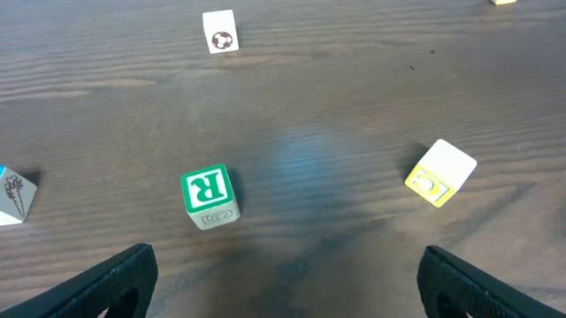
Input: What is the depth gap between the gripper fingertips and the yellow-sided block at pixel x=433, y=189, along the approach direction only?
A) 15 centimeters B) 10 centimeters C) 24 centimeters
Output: B) 10 centimeters
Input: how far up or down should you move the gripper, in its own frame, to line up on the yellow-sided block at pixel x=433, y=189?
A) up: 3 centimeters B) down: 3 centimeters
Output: B) down: 3 centimeters
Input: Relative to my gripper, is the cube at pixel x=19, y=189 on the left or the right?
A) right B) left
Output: B) left
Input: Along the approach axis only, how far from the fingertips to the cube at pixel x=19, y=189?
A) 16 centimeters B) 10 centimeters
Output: B) 10 centimeters
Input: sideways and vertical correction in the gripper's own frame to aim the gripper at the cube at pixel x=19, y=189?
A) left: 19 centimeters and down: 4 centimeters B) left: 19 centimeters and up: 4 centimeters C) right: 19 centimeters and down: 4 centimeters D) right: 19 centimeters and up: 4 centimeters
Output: A) left: 19 centimeters and down: 4 centimeters
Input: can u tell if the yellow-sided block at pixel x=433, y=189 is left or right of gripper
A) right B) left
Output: A) right
